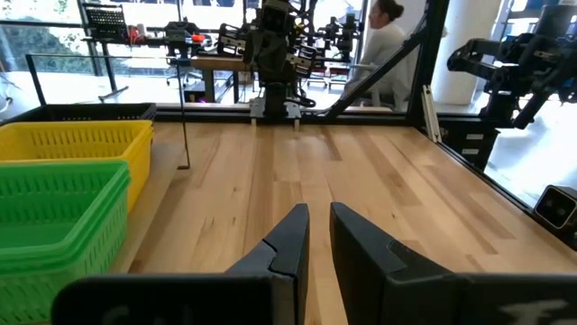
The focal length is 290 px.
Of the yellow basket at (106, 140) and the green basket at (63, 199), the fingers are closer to the green basket.
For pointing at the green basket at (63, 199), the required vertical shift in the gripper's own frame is down.
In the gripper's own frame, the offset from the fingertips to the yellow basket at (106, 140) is 24.1 cm left, 3.8 cm down and 25.2 cm forward.
